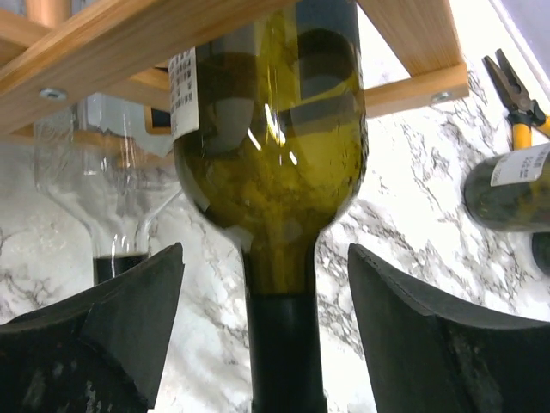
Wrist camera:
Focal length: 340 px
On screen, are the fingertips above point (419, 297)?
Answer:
Yep
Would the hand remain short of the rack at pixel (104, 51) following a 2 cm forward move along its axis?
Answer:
Nope
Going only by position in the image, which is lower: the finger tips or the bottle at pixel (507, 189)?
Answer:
The finger tips
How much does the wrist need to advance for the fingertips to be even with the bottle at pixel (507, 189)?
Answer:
11 cm
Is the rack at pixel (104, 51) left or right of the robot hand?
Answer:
Left
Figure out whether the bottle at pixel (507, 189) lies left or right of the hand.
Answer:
Right
